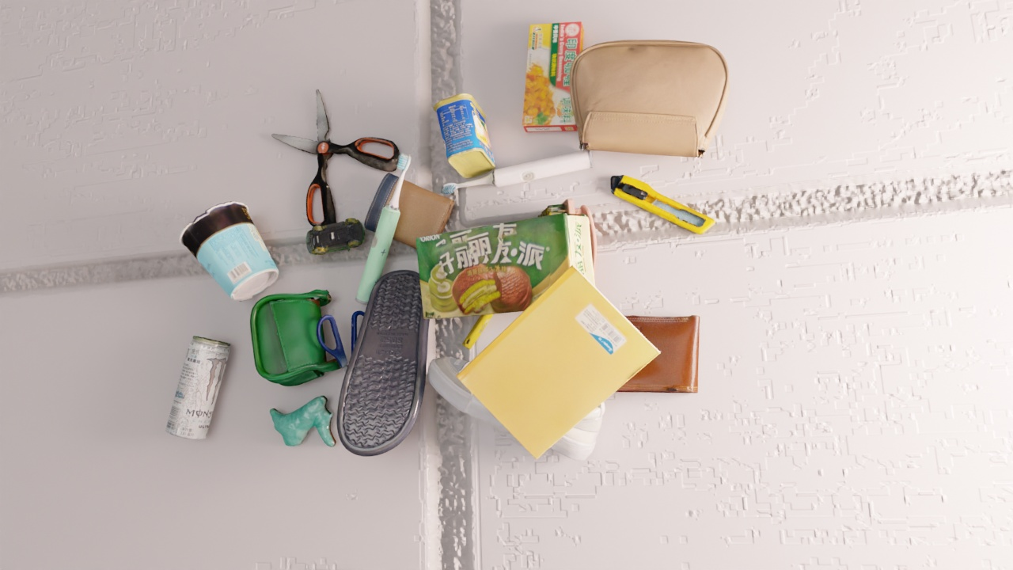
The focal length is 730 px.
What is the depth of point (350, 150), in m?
1.10
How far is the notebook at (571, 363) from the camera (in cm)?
86.7
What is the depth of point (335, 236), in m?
1.06
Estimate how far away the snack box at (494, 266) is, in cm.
94.0
